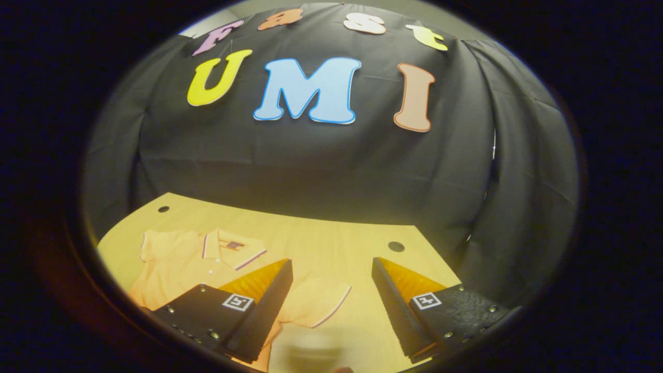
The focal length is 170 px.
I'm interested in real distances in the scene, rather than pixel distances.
I'd like to know the distance between the spot at pixel (351, 126) and the spot at pixel (262, 103).
=> 32.4 cm
Report the depth value at the spot at pixel (330, 122).
=> 48.8 cm
What is the direct line distance between the spot at pixel (340, 153) and the spot at pixel (330, 122)?
=> 12.2 cm
Range to the spot at pixel (340, 153)?
=> 52.2 cm
